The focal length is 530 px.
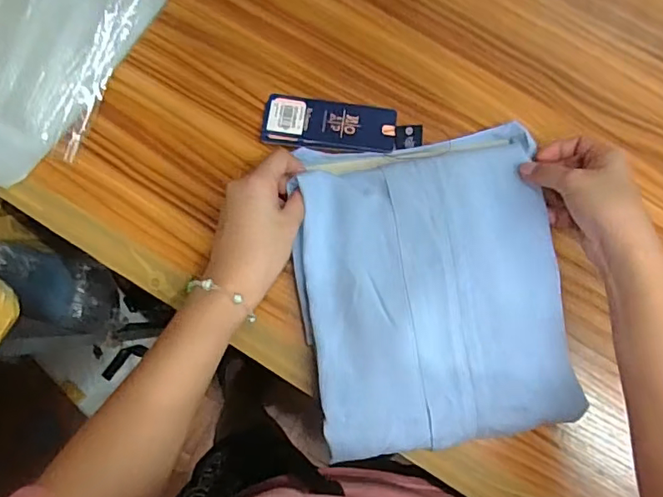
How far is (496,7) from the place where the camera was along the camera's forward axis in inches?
20.40

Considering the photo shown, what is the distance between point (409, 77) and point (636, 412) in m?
0.332

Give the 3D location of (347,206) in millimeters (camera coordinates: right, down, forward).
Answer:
(13, -35, 445)

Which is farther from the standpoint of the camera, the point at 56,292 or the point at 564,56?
the point at 56,292

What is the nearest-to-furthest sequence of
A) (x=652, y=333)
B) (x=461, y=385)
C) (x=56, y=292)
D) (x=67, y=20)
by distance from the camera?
(x=652, y=333) → (x=461, y=385) → (x=67, y=20) → (x=56, y=292)

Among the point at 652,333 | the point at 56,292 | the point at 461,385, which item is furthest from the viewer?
the point at 56,292

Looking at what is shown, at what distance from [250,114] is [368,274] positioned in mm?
187

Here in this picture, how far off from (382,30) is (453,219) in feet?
0.662

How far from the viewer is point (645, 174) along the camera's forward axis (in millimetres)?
491

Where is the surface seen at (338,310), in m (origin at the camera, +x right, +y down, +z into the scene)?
(0.005, 0.050, 0.429)

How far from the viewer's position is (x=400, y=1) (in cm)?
51.5

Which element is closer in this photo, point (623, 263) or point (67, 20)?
point (623, 263)

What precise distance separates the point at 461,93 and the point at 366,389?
28.5 centimetres

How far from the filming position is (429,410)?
16.42 inches

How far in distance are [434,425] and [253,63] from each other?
0.361 metres

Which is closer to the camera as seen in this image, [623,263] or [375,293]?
[623,263]

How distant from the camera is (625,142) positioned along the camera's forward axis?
1.620 ft

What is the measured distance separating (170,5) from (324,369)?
37.0 centimetres

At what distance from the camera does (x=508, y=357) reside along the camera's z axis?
0.418 meters

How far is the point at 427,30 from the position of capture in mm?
510

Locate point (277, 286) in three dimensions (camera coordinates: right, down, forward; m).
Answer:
(-0.047, 0.033, 0.460)

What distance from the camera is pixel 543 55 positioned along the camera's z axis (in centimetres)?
51.0

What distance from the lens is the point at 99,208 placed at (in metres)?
0.473
